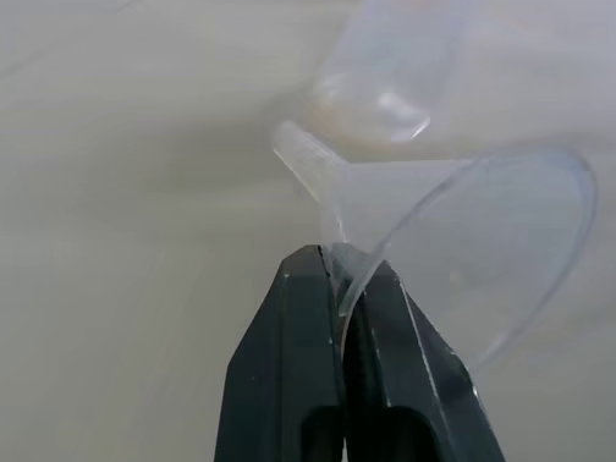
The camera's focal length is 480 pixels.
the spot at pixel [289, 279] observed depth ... 7.3 cm
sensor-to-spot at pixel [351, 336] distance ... 6.9 cm
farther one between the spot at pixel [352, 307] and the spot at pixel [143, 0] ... The spot at pixel [143, 0]
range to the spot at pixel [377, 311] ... 6.9 cm
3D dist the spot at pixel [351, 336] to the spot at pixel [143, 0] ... 34.6 cm
